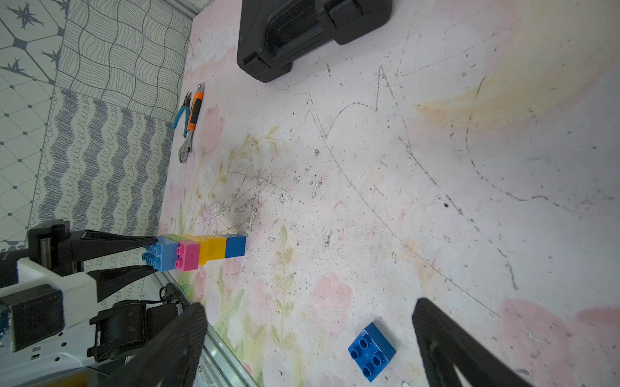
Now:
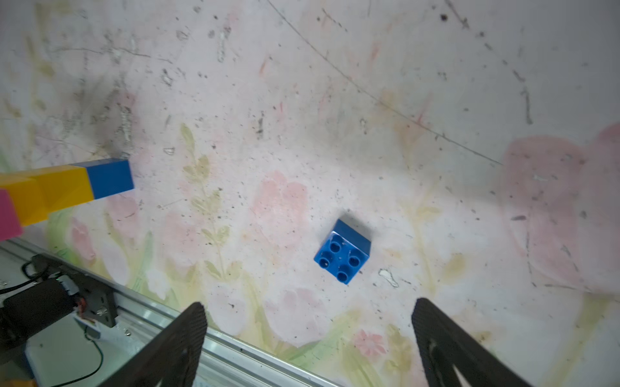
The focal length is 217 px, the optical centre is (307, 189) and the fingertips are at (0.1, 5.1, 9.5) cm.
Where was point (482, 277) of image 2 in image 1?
out of view
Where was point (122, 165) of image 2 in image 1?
[242, 240]
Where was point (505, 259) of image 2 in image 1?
out of view
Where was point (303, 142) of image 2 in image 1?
[353, 257]
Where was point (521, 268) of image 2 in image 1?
out of view
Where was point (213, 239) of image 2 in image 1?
[281, 309]
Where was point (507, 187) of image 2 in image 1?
[506, 337]
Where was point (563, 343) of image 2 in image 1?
out of view
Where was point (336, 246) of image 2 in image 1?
[364, 343]
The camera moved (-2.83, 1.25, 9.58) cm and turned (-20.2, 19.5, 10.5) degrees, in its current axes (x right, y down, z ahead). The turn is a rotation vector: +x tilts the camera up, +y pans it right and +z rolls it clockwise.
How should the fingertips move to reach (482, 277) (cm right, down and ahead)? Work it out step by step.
In image 1: out of view, so can't triangulate
Depth by eye ≈ 15.1 cm
Right of the camera ≈ 12.2 cm
Down from the camera ≈ 5.7 cm
From the fingertips = (right, down, depth) - fingertips = (12.2, 5.7, 15.1) - (0.1, 5.1, 9.5) = (12.1, 0.6, 5.6) cm
Is that point where the fingertips would close? no
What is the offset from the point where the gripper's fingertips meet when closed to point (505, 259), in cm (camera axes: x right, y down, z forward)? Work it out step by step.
In image 1: out of view, so can't triangulate
Depth by eye ≈ 14.3 cm
Right of the camera ≈ 13.1 cm
Down from the camera ≈ 4.3 cm
From the fingertips = (right, down, depth) - fingertips = (13.1, 4.3, 14.3) - (0.1, 5.1, 9.5) = (13.0, -0.8, 4.8) cm
Is that point where the fingertips would close? no
